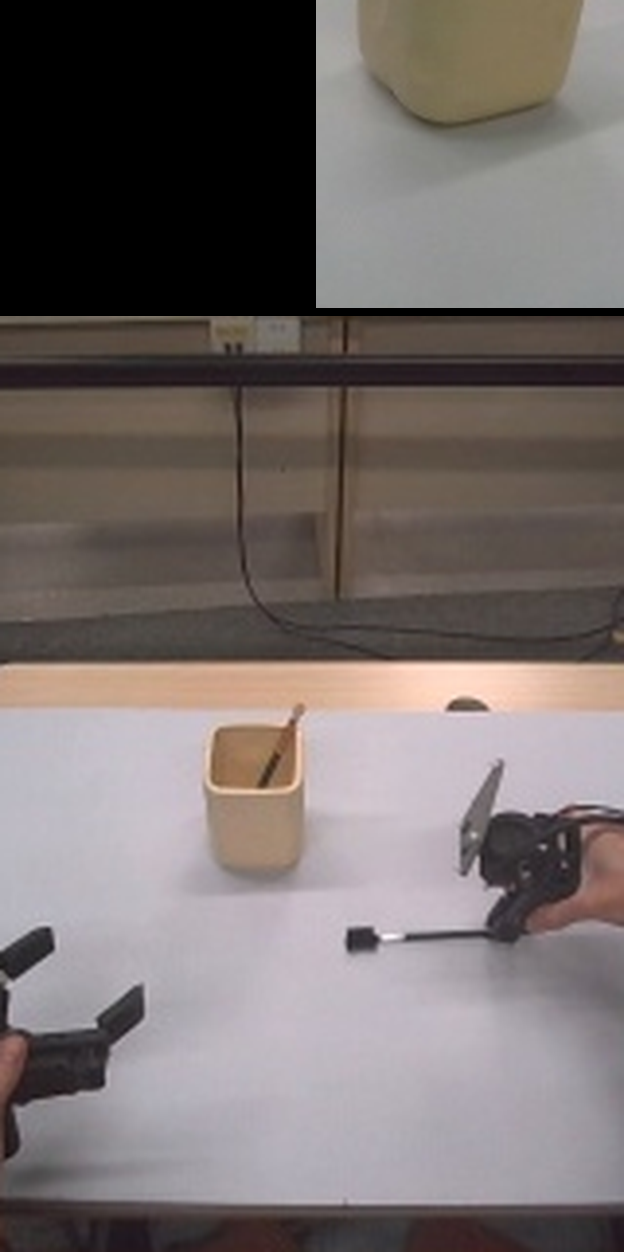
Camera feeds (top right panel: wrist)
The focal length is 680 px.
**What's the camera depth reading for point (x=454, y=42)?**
264 mm, roughly.

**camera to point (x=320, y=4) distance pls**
Estimated at 382 mm.

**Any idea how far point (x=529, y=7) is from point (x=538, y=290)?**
Straight line: 113 mm.

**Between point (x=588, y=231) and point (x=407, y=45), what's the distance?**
About 104 mm.

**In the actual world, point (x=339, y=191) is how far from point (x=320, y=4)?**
Straight line: 165 mm.

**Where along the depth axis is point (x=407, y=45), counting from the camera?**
About 276 mm.

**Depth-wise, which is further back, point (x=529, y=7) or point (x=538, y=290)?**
point (x=529, y=7)

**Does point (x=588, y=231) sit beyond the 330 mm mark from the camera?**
no

